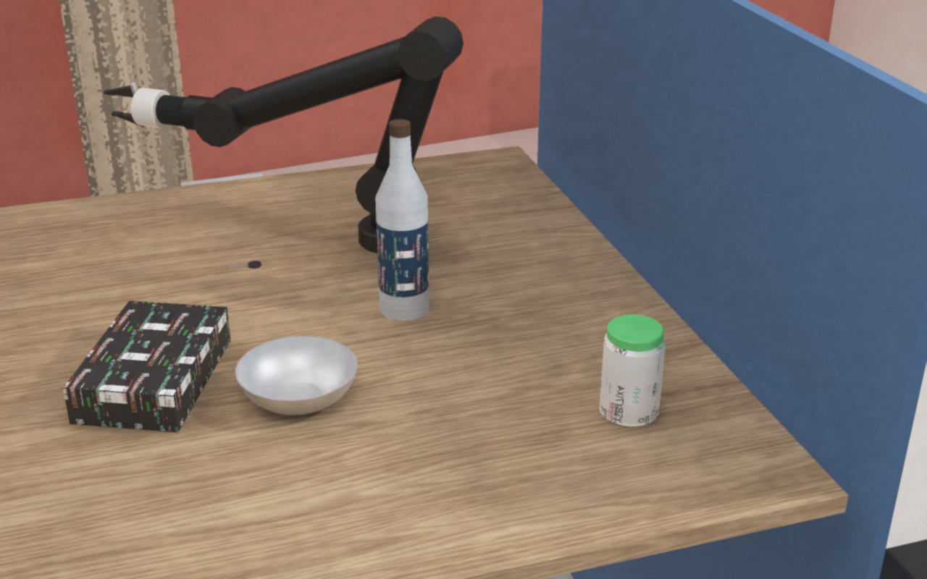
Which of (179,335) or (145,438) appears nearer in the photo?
(145,438)

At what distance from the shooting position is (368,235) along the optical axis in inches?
78.97

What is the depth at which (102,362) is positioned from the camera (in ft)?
5.278

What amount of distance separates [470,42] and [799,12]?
1575 millimetres

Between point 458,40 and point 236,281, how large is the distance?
51.7 cm

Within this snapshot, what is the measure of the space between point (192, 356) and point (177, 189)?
0.698 m

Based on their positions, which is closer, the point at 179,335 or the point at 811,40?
the point at 811,40

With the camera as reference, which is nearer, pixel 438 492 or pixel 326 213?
pixel 438 492

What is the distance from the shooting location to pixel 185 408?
1588 millimetres

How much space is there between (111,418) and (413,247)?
0.488m

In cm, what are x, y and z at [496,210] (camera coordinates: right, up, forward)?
(5.9, 14.2, 216.8)

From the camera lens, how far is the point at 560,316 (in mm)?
1835

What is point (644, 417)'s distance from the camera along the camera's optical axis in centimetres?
157.0

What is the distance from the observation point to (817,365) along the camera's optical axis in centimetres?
156.8

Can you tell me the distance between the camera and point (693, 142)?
1809mm

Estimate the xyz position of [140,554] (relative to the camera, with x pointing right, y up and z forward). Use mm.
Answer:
(-363, -299, 1363)

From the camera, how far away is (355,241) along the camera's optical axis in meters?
2.058
